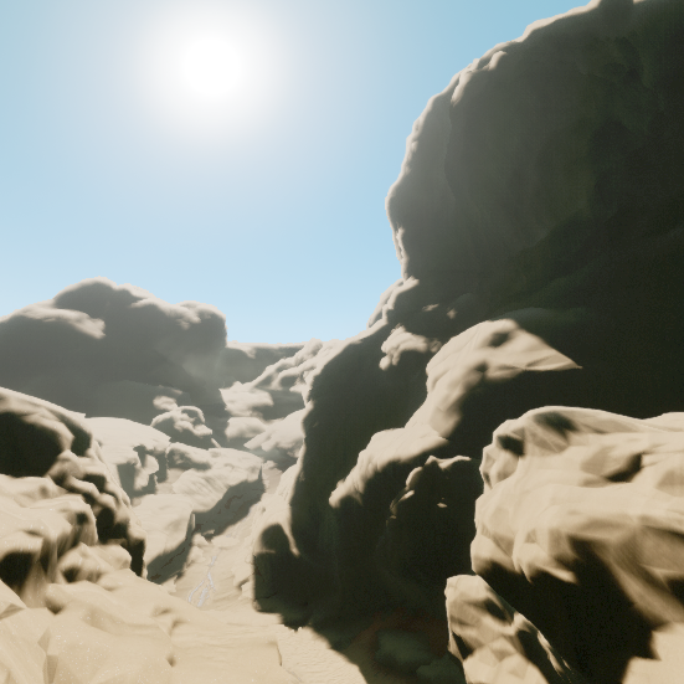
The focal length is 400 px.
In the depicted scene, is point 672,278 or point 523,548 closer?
point 523,548

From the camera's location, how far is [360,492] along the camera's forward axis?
2453cm

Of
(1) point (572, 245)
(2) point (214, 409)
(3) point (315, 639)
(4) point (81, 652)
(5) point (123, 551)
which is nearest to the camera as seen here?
(4) point (81, 652)

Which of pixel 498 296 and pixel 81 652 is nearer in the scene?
pixel 81 652

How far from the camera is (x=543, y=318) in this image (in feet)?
76.4

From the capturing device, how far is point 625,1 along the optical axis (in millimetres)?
29599

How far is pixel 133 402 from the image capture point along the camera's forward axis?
2612 inches

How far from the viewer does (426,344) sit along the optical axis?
2935 centimetres

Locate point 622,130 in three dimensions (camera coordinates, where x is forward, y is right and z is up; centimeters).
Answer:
(2750, 2004, 1511)

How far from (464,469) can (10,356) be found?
239 feet

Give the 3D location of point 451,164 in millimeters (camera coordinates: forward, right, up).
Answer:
(32960, 9291, 15126)

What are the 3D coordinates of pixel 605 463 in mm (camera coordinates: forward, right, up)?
(10400, 6829, -3128)

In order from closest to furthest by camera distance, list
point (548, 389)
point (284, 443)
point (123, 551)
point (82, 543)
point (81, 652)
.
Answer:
point (81, 652) → point (82, 543) → point (123, 551) → point (548, 389) → point (284, 443)

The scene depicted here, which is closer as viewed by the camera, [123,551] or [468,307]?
[123,551]

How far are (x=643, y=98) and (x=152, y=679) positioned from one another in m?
40.6

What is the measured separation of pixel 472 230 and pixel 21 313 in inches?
2909

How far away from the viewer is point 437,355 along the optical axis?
26814 millimetres

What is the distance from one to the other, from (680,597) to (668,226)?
27480 mm

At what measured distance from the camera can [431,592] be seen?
70.6ft

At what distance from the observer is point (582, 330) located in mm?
21120

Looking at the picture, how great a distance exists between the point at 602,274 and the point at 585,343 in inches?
311

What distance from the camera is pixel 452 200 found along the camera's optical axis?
34.9 m

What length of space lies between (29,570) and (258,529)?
2975cm
